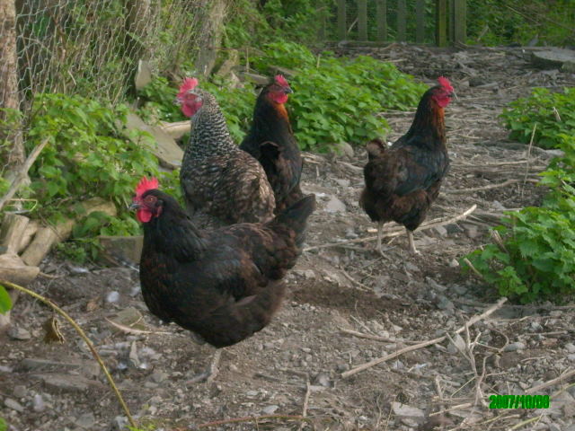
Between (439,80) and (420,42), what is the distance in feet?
24.3

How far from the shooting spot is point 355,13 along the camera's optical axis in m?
13.4

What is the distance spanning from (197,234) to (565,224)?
2414mm

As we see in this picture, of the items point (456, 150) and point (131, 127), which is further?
point (456, 150)

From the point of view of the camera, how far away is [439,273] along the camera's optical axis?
5.58 metres

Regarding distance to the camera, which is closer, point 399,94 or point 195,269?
point 195,269

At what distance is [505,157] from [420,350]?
3.92 m

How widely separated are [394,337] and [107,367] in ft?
5.81

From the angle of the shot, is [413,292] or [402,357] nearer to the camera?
[402,357]

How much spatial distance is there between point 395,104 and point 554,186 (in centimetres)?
363

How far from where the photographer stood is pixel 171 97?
7367 millimetres

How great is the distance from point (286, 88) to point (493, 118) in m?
4.34

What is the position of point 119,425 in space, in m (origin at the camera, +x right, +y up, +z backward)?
(-0.82, -1.03, -3.66)

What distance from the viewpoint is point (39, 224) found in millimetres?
4965

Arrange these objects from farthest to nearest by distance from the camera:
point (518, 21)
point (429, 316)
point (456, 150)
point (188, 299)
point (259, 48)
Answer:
1. point (518, 21)
2. point (259, 48)
3. point (456, 150)
4. point (429, 316)
5. point (188, 299)

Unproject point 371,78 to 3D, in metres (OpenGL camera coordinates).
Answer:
(1.08, 1.76, -9.62)

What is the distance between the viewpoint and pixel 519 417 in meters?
3.77

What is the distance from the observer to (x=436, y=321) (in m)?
4.91

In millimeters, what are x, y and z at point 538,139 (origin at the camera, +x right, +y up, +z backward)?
(2770, 838, -8258)

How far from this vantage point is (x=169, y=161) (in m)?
6.40

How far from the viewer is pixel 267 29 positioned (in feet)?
35.5

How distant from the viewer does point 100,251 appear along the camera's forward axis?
5078mm

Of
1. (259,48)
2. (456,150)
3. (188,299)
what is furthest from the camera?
(259,48)
